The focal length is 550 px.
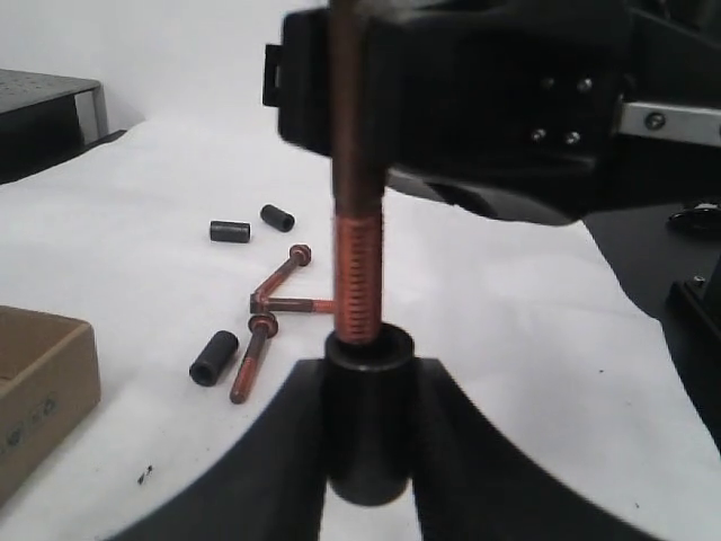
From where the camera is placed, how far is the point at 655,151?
0.135 metres

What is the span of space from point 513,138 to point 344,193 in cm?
5.2

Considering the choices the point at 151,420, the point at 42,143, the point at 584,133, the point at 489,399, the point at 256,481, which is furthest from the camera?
the point at 42,143

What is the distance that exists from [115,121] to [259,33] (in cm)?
27.0

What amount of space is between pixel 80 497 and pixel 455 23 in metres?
0.267

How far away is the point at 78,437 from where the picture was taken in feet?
0.949

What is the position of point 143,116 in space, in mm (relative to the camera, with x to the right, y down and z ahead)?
(-325, -194, 836)

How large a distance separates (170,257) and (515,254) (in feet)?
1.036

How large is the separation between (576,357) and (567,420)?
0.230 ft

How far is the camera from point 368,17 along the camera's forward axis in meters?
0.083

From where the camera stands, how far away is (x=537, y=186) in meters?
0.125

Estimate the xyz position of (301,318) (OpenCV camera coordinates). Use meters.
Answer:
(-0.044, 0.053, 0.405)

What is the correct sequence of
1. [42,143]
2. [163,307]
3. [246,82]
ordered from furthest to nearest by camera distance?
[246,82], [42,143], [163,307]

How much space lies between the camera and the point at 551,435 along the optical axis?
1.050 feet

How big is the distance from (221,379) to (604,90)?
11.03 inches

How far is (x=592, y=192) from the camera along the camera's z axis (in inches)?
5.25

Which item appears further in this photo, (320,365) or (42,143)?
(42,143)

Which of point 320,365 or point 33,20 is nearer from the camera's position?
point 320,365

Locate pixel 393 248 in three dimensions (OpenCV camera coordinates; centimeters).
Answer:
(3.1, 0.2, 52.5)

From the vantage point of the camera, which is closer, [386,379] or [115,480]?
[386,379]

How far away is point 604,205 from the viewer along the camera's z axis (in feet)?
0.481

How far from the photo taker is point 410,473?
0.112 m

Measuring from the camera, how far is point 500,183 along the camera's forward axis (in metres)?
0.120
